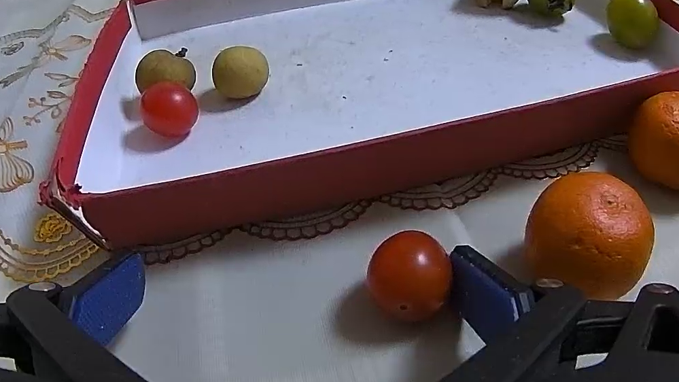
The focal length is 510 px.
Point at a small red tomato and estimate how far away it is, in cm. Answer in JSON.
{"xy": [170, 109], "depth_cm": 22.0}
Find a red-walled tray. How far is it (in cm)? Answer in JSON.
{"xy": [347, 121], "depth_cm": 22.8}
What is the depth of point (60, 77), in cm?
29.8
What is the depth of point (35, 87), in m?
0.287
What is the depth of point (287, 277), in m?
0.164
